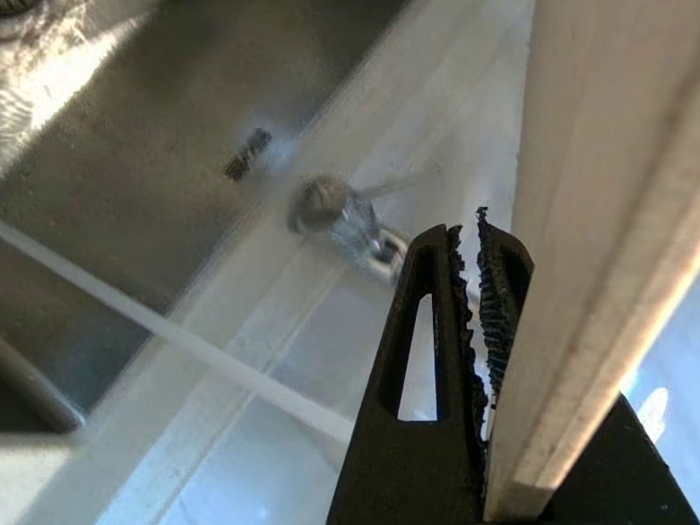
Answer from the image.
The distance from the camera to the spot at (166, 352) is 19 in.
The estimated depth of the spot at (5, 397) from the camera is 17 in.
In camera coordinates, the spot at (321, 325) has a depth of 22 in.
The distance from the camera to the spot at (602, 488) comes out to 3 in.
The z-distance from the camera to the spot at (411, 108) is 23 in.
